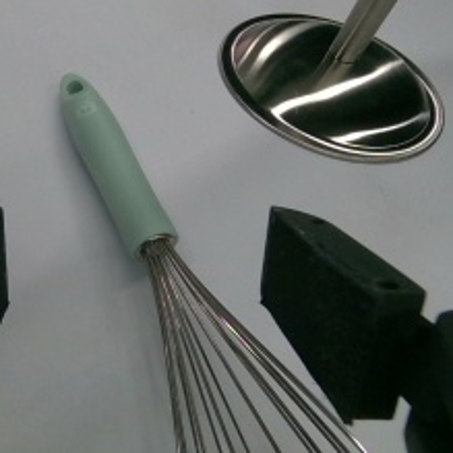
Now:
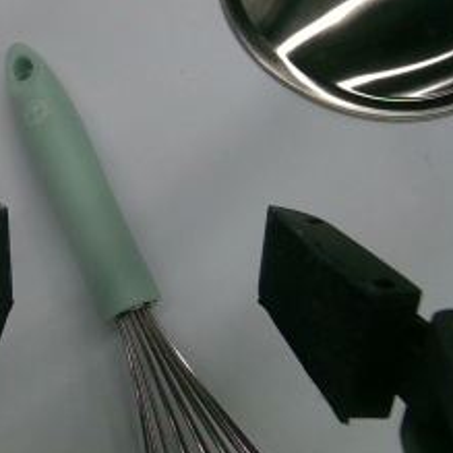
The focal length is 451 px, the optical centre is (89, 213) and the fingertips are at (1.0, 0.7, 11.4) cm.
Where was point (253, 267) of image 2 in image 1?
[255, 269]
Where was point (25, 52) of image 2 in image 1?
[77, 78]
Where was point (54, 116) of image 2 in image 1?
[100, 115]
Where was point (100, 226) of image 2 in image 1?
[130, 182]
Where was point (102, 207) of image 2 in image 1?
[133, 172]
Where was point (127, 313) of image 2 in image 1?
[151, 243]
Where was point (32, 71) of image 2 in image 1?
[81, 89]
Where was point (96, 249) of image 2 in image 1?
[125, 196]
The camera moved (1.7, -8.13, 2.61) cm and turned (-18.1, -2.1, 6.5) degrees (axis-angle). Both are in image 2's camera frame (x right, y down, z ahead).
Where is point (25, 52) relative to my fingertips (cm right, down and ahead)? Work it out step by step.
Same point in image 1: (77, 78)
Lens distortion: small
With the camera's turn undone = (77, 78) rotated by (18.1, 2.1, -6.5) degrees = (66, -98)
Shift in y = -98 - 52 = -150 px
Pixels from centre = -98 - 213 = -311 px
Depth = (focal length * move down - pixels from centre * move ahead) / shift = (451 * (-8.13) - (-311) * 2.61) / (-150) = (-3666.63 - (-811.71)) / (-150) = -2854.92 / (-150) = 19.0 cm
Right of the camera = (x - centre x) * depth / focal length = (25 - 89) * 19.0 / 451 = -2.7 cm
Down from the camera = (y - centre y) * depth / focal length = (52 - 213) * 19.0 / 451 = -6.8 cm
From the fingertips = (right, down, depth) - fingertips = (-2.7, -6.8, 19.0) - (1.0, 0.7, 11.4) = (-3.7, -7.5, 7.6) cm
Between the fingers? no
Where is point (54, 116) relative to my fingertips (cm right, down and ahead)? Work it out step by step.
Same point in image 1: (100, 115)
Lens distortion: small
With the camera's turn undone = (100, 115) rotated by (18.1, 2.1, -6.5) degrees = (98, -53)
Shift in y = -53 - 116 = -169 px
Pixels from centre = -53 - 213 = -266 px
Depth = (focal length * move down - pixels from centre * move ahead) / shift = (451 * (-8.13) - (-266) * 2.61) / (-169) = (-3666.63 - (-694.26)) / (-169) = -2972.37 / (-169) = 17.6 cm
Right of the camera = (x - centre x) * depth / focal length = (54 - 89) * 17.6 / 451 = -1.4 cm
Down from the camera = (y - centre y) * depth / focal length = (116 - 213) * 17.6 / 451 = -3.8 cm
From the fingertips = (right, down, depth) - fingertips = (-1.4, -3.8, 17.6) - (1.0, 0.7, 11.4) = (-2.4, -4.5, 6.2) cm
Between the fingers? no
